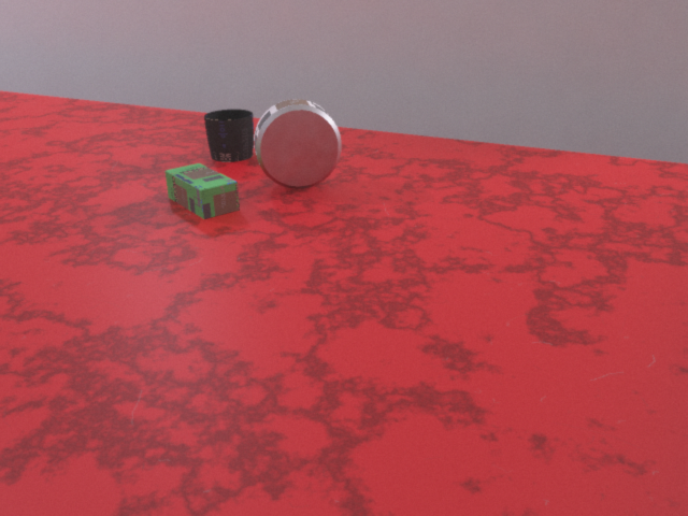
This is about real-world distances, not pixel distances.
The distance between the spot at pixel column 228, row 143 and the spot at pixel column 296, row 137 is 13.4 centimeters.
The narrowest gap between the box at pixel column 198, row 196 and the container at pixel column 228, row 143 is 9.2 centimeters.
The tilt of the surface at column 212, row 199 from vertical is 0°.
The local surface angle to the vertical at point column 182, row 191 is 0°.
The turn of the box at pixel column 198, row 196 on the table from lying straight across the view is 53°.
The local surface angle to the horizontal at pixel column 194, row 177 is 1°.
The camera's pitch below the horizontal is 25°.
